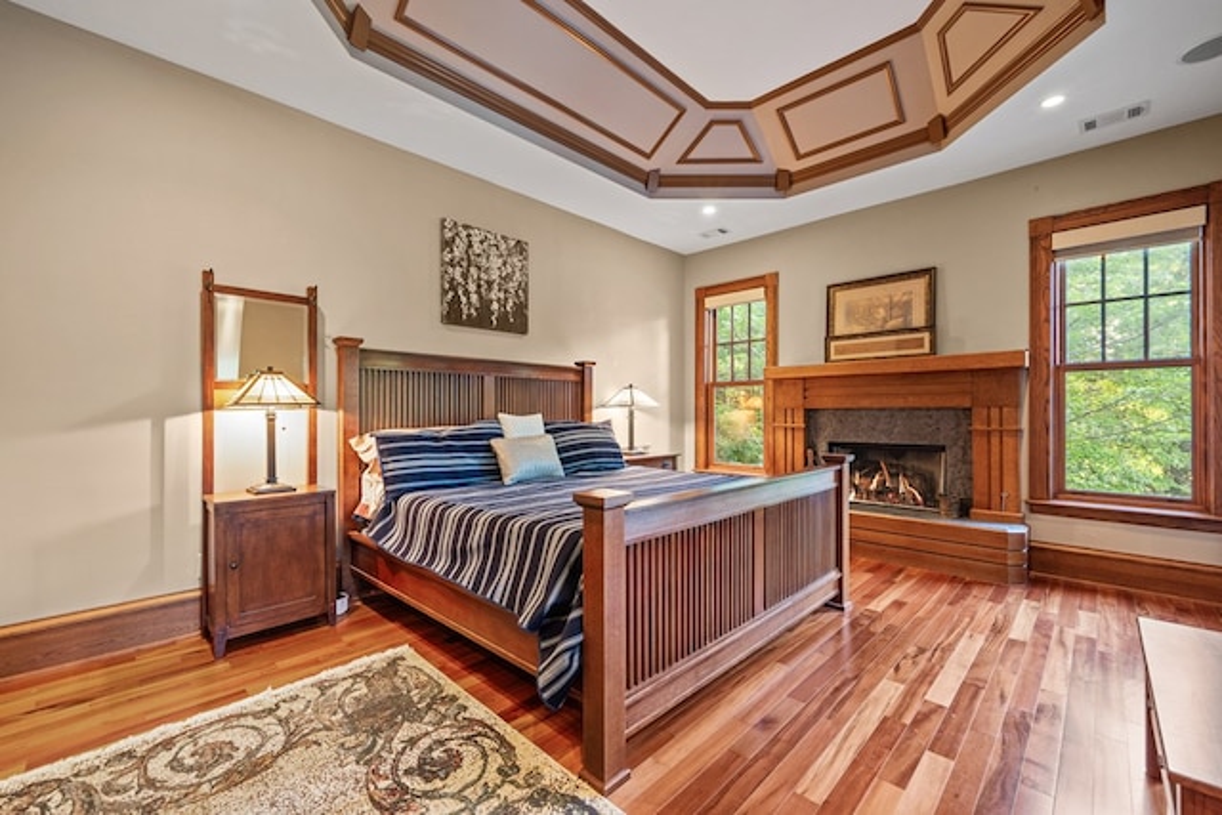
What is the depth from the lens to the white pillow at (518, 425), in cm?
354.1
